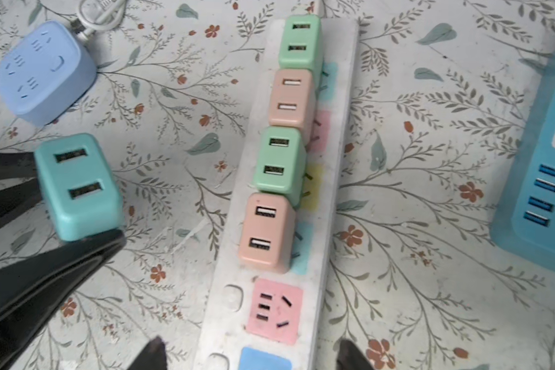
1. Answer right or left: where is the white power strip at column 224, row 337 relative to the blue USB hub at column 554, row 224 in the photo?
Left
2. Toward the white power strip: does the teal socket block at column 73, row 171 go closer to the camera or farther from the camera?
Farther
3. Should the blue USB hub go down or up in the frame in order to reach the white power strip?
Down
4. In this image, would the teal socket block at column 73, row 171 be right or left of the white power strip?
Left
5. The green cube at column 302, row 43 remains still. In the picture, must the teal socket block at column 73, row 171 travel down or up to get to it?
Up
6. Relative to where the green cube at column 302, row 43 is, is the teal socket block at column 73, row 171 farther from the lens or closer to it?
Closer
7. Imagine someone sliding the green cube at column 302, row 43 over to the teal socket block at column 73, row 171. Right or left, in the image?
Left
